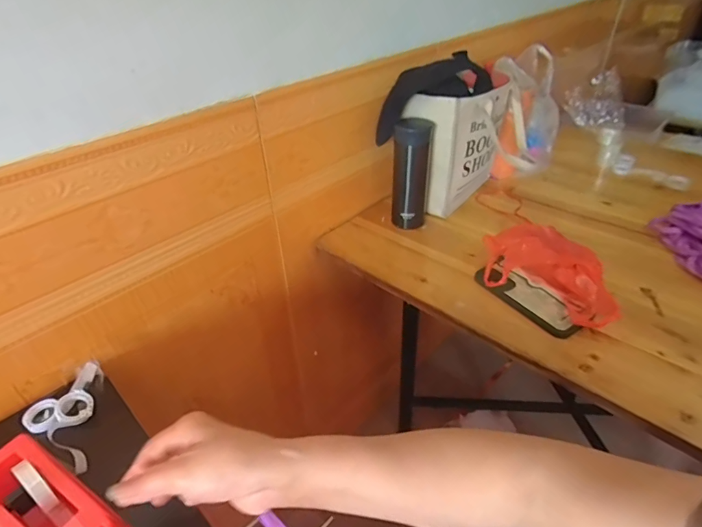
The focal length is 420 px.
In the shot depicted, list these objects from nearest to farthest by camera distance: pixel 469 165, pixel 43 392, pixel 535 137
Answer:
pixel 43 392
pixel 469 165
pixel 535 137

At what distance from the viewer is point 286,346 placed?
87.7 cm

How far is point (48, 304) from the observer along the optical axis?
0.496 m

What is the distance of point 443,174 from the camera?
0.798 meters

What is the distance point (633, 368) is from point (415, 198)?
43.0 centimetres

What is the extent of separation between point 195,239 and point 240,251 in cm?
8.9

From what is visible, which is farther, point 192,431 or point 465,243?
point 465,243

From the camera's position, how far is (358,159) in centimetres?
80.8

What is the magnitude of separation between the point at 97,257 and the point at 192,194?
13.8cm

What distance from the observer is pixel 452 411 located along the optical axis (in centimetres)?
118.4

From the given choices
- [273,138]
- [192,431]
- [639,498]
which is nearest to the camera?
[639,498]

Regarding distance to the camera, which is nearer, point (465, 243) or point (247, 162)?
point (247, 162)

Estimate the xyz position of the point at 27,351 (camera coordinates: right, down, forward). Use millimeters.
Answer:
(-380, 103, 498)

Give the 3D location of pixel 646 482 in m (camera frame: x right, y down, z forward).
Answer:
(0.195, 0.144, 0.280)

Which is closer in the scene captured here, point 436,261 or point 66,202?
point 66,202

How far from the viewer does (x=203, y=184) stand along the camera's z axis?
0.573 metres

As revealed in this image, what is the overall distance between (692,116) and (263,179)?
2.151m

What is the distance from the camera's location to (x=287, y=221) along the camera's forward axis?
2.370 feet

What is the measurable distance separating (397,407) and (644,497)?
3.208 ft

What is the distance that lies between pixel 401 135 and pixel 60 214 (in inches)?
19.79

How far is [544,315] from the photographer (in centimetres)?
59.5

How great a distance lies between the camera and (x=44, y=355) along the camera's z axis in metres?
0.514

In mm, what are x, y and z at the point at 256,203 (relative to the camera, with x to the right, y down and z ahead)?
(-147, -93, 661)
